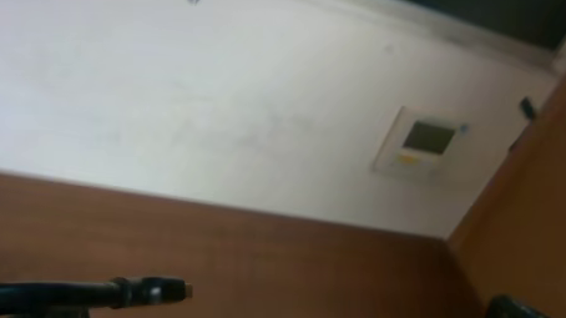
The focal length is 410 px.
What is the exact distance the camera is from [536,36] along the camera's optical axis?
670mm

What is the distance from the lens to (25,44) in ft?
1.709

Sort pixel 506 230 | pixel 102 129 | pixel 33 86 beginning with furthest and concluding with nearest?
pixel 506 230 → pixel 102 129 → pixel 33 86

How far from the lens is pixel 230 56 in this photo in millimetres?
562

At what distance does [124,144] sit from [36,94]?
0.430ft

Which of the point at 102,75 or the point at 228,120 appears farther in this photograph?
the point at 228,120

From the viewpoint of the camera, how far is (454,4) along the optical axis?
62.3 cm

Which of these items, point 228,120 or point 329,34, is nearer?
point 329,34

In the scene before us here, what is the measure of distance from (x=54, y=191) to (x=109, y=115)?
15.3cm

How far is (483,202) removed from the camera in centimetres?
77.1

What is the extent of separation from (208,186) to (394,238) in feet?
1.229

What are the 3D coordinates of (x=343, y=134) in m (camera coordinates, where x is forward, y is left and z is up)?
(0.658, -0.098, 0.040)

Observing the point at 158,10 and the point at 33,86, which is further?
the point at 33,86

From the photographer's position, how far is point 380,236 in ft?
2.556

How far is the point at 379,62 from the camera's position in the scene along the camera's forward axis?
1.952 feet

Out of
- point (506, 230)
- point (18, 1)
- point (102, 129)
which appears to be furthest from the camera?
point (506, 230)

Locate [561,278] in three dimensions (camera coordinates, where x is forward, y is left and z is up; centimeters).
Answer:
(58.8, -41.7, -17.9)

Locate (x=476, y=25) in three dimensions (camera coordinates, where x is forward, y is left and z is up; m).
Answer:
(0.647, -0.312, 0.214)

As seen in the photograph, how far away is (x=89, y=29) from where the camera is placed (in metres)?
0.519

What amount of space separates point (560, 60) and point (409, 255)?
0.423 m

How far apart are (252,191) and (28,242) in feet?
1.099

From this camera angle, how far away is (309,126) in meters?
0.642

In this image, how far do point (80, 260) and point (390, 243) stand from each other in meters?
0.532
